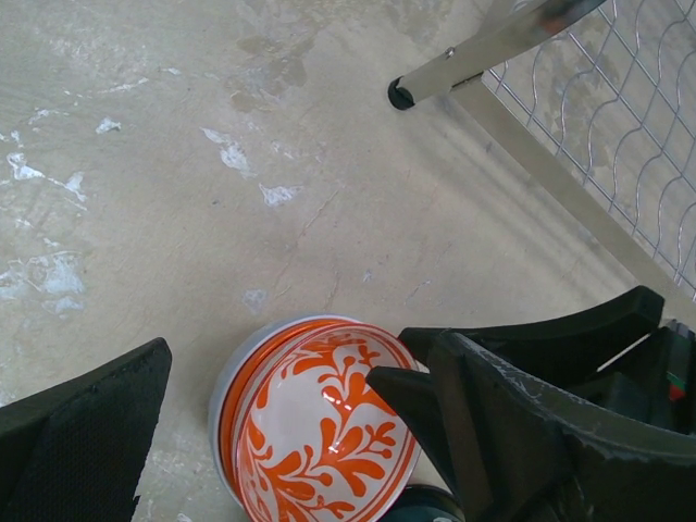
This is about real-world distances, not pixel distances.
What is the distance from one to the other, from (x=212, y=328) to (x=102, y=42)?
0.575ft

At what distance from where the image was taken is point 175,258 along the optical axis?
0.28m

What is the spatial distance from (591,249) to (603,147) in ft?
0.33

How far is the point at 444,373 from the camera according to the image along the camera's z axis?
0.14m

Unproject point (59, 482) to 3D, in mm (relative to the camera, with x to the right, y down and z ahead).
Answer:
(-52, 40, 81)

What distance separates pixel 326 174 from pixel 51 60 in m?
0.17

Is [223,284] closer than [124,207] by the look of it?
No

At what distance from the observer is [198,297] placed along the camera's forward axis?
0.928 ft

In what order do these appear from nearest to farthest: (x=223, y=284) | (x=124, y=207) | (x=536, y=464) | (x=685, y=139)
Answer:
1. (x=536, y=464)
2. (x=124, y=207)
3. (x=223, y=284)
4. (x=685, y=139)

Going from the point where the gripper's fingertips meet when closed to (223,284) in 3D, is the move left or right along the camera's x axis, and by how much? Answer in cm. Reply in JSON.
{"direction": "left", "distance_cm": 6.6}

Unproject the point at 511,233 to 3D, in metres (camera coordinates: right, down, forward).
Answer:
(0.140, -0.024, 0.407)

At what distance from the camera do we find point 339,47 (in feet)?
1.07

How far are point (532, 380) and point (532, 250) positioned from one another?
0.34 meters

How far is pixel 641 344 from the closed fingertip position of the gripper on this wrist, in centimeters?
13.3

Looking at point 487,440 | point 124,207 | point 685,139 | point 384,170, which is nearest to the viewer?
point 487,440

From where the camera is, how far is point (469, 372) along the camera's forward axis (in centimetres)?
11.8

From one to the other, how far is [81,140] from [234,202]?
91mm

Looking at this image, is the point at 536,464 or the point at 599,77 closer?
the point at 536,464

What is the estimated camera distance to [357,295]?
0.34 meters

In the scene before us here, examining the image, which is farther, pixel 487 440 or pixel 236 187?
pixel 236 187

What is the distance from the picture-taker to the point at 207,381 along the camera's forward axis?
0.29m

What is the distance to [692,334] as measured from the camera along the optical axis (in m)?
0.18

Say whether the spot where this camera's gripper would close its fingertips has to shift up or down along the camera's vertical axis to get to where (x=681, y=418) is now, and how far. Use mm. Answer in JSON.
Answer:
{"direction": "down", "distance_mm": 27}

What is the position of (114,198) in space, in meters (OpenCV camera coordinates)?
(-0.133, -0.035, 0.260)

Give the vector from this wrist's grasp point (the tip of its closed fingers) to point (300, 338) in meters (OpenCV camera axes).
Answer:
(-0.011, 0.012, 0.085)

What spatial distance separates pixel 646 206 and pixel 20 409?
56.7 cm

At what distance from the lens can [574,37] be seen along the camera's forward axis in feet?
1.45
